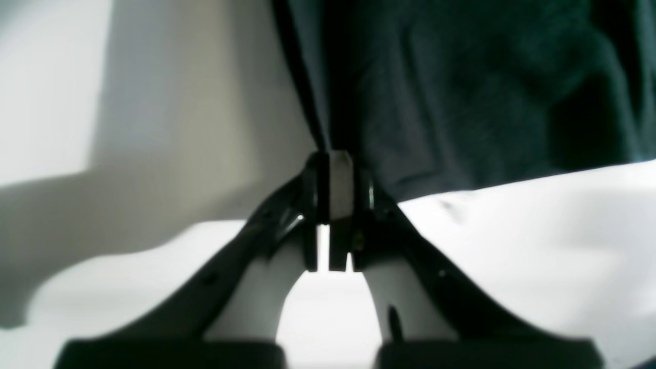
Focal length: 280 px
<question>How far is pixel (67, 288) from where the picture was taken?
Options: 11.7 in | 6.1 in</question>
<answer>6.1 in</answer>
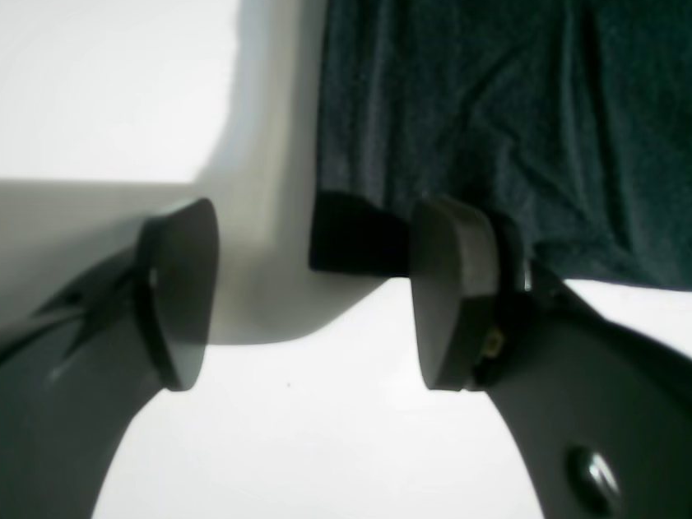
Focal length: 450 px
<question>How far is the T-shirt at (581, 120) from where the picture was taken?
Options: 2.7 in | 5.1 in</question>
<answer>5.1 in</answer>
